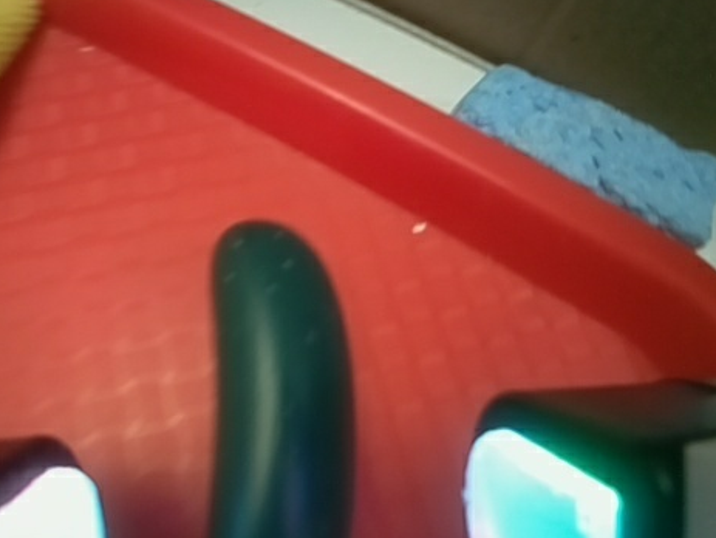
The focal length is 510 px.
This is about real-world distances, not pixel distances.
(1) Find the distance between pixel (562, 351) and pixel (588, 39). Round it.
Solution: 8 cm
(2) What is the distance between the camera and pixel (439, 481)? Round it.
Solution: 10 cm
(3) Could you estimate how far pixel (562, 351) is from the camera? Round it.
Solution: 12 cm
